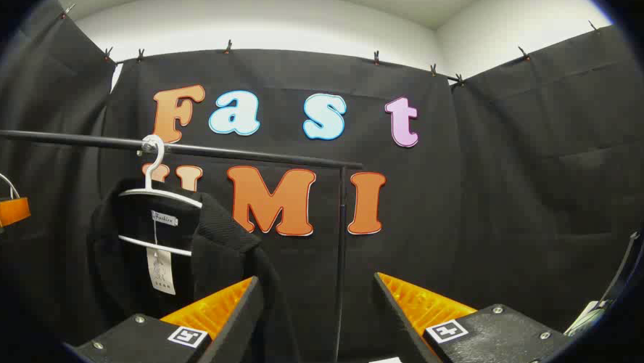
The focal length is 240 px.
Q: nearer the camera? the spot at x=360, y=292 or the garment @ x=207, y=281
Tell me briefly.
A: The garment @ x=207, y=281 is nearer.
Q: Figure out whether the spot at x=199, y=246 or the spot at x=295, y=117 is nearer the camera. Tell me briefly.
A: Pretty sure it's the spot at x=199, y=246.
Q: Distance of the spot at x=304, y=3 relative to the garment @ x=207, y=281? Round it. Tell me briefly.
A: I get 98 inches.
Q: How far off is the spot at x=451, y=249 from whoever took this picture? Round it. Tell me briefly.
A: 46 inches, roughly.
